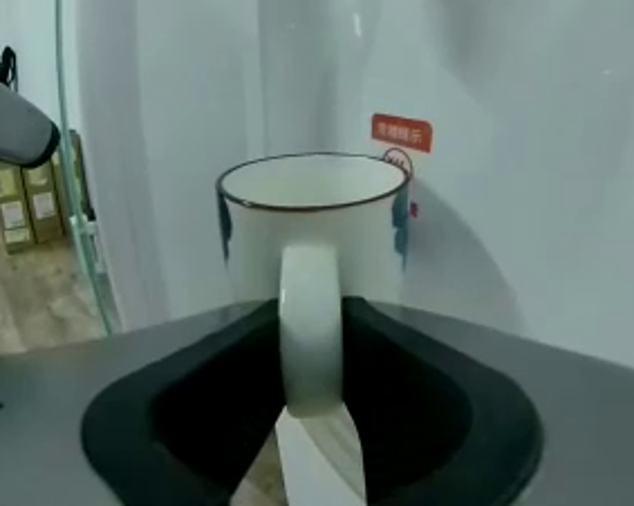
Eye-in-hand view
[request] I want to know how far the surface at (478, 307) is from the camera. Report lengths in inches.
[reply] 5.3 in
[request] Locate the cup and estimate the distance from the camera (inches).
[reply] (314, 216), 4.5 in
